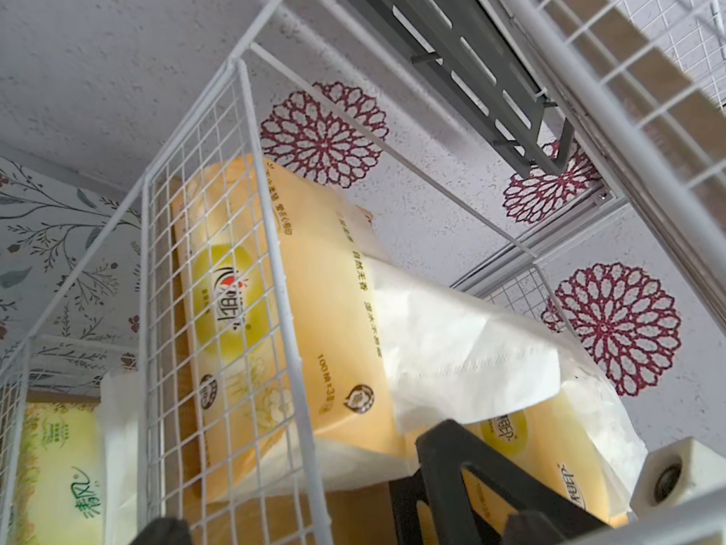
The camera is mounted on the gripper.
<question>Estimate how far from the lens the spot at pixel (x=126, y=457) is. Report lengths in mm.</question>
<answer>Around 306 millimeters.</answer>
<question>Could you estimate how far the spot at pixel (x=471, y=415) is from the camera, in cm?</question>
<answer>Around 18.7 centimeters.</answer>
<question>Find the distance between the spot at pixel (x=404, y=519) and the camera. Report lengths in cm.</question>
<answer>Around 20.9 centimeters.</answer>
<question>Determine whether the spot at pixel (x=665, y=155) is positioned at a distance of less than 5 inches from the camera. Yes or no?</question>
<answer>Yes.</answer>
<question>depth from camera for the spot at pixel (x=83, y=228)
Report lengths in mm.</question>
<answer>Around 477 millimeters.</answer>
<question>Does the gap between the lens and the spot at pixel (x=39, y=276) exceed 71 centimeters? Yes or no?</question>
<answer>No.</answer>
